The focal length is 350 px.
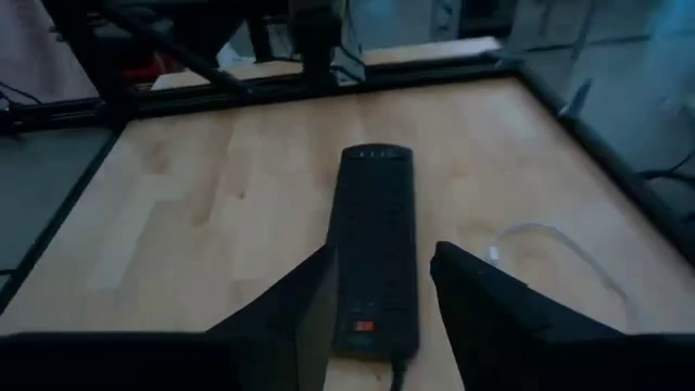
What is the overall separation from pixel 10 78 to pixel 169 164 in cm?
210.4

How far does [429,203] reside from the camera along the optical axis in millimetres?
443

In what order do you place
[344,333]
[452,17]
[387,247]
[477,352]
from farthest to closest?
[452,17], [387,247], [344,333], [477,352]

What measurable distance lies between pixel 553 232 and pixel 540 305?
1.263ft

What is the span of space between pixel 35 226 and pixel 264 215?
30.9cm

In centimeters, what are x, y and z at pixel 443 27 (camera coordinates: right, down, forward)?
(76.7, -138.2, 285.9)

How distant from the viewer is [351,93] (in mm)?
651

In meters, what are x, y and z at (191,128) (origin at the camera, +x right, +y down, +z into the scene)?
(-0.276, -0.118, 0.609)

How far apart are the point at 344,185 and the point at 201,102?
365mm

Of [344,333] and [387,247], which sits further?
[387,247]

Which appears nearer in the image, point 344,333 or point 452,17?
point 344,333

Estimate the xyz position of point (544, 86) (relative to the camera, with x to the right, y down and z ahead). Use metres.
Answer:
(0.332, -0.188, 0.594)

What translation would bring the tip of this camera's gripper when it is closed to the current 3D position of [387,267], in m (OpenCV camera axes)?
(0.026, 0.052, 0.236)

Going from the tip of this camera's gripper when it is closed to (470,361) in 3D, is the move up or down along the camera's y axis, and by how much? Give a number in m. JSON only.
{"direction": "down", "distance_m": 0.019}

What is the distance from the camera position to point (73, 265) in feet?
1.35

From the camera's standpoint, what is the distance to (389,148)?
487 mm

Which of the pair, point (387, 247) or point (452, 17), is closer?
point (387, 247)

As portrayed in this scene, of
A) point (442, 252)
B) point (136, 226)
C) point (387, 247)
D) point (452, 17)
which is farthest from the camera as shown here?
point (452, 17)

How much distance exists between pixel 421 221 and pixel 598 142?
0.28 m

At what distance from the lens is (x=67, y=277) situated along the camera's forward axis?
1.318ft

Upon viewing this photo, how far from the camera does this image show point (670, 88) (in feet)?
7.19

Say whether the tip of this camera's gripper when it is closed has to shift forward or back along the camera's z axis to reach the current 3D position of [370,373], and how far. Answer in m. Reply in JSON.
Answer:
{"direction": "forward", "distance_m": 0.196}

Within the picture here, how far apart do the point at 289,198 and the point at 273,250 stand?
0.09 meters

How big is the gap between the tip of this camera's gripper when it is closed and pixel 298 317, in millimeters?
52

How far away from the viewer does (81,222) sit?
0.47 meters

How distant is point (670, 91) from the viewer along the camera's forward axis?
2.16 metres

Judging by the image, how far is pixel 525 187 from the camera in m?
0.45
